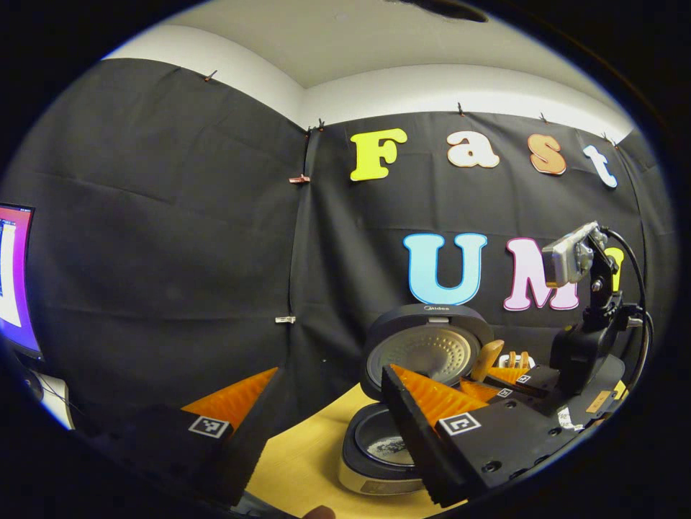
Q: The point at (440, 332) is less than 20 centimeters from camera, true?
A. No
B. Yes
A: A
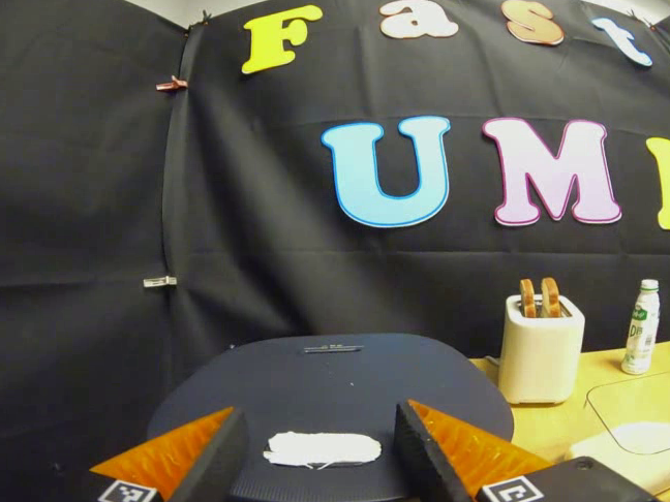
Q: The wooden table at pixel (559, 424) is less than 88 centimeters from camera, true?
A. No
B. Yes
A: B
